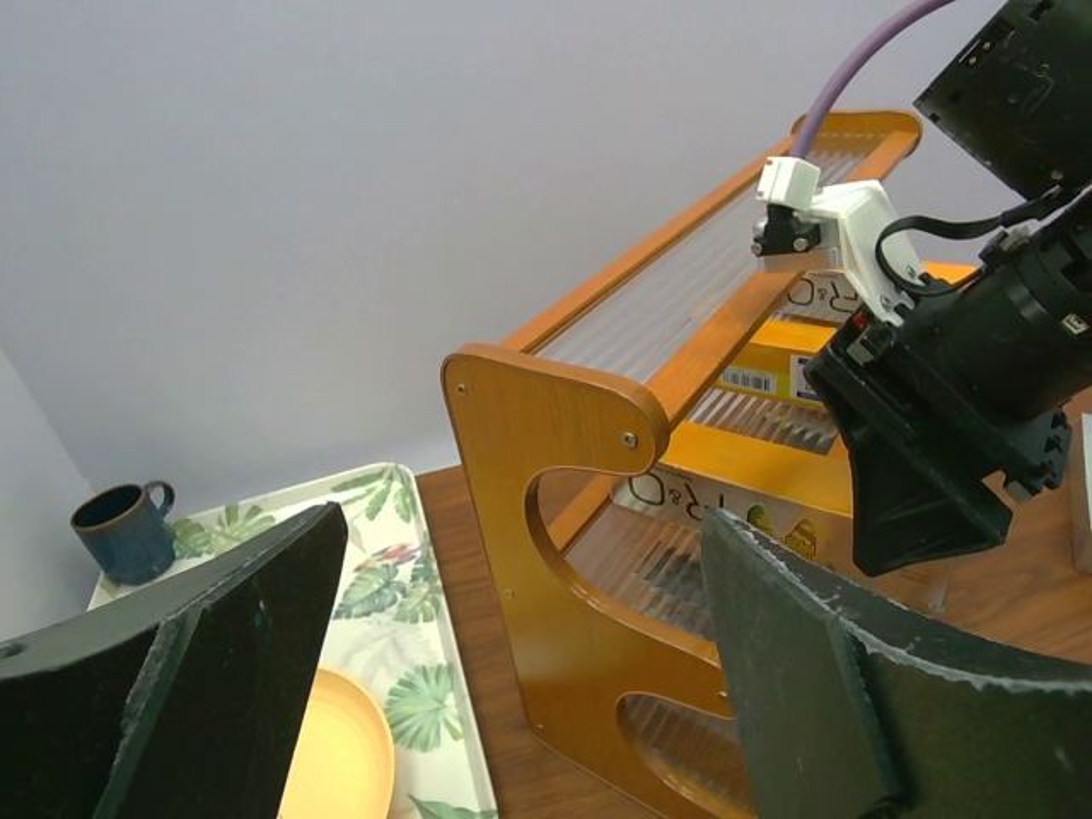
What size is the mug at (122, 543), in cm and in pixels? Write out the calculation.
True size ≈ 9.1 cm
Edge pixels: (122, 485), (122, 582)
Size in the image = 582 − 485 = 97 px
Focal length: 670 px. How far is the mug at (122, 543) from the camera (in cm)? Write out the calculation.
Distance = focal length × true size / size in the image = 670 × 9.1 / 97 = 62.9 cm
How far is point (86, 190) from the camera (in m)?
0.552
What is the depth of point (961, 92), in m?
0.215
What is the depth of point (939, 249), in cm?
78.8
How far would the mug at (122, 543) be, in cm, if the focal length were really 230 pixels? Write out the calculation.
Distance = focal length × true size / size in the image = 230 × 9.1 / 97 = 21.6 cm
